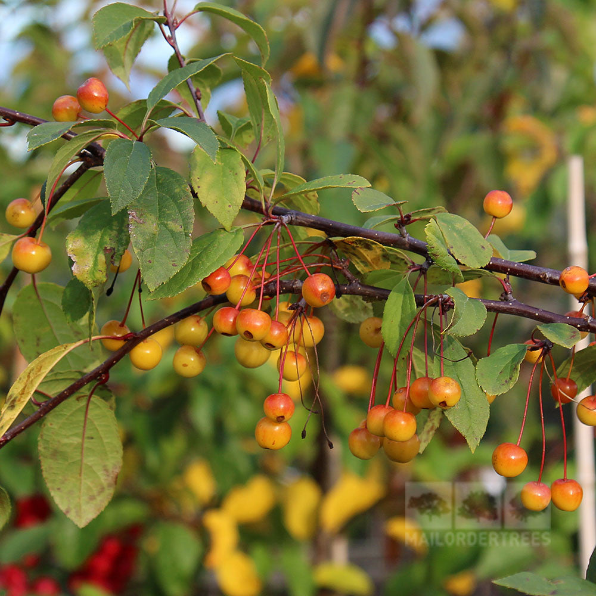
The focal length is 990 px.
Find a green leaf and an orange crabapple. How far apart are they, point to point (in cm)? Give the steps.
Green leaf: pixel (81, 456), depth ≈ 36.0 cm
Orange crabapple: pixel (272, 434), depth ≈ 34.9 cm
Gap in the image plane ≈ 7.0 cm
Depth gap = 36.0 − 34.9 = 1.1 cm
Total distance = √(gap in the image plane² + depth gap²) = √(7.0² + 1.1²) = 7.1 cm
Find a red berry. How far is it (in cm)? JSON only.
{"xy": [509, 459], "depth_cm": 34.6}
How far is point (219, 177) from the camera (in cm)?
33.2
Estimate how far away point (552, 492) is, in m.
0.361
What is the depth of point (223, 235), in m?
0.335
